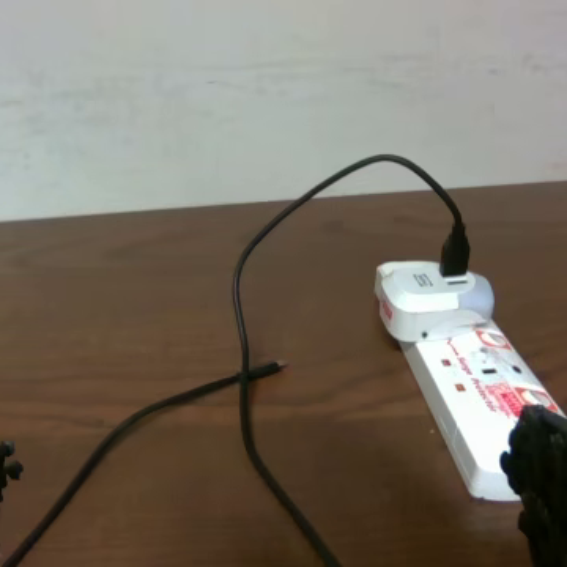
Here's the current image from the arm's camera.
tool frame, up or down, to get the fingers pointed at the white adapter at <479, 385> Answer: down
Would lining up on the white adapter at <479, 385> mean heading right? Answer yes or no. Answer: Yes
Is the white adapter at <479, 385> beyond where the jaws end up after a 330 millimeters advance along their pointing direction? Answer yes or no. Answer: No
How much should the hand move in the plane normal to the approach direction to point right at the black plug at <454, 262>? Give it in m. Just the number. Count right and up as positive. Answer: +0.142, -0.057
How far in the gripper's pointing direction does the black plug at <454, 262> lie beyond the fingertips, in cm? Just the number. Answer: 24.1
